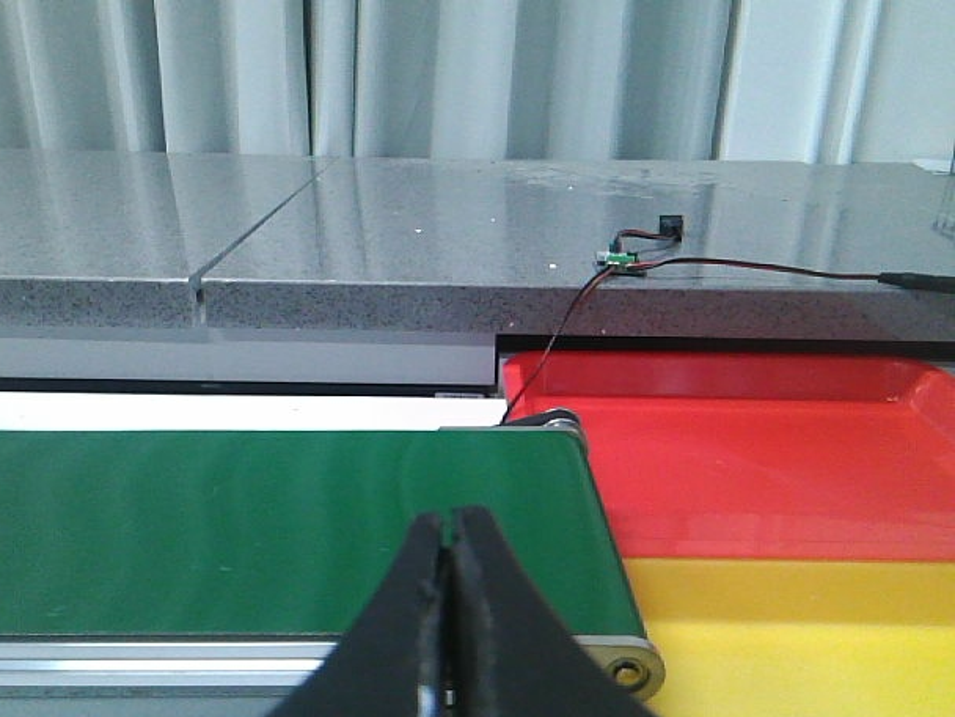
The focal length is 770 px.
hmm, the red tray at pixel [726, 455]... left of my hand or right?
Right for the red tray at pixel [726, 455].
How far ahead along the tool axis is the red tray at pixel [726, 455] from the TCP? Roughly is fine.
Roughly 37 centimeters ahead of the tips.
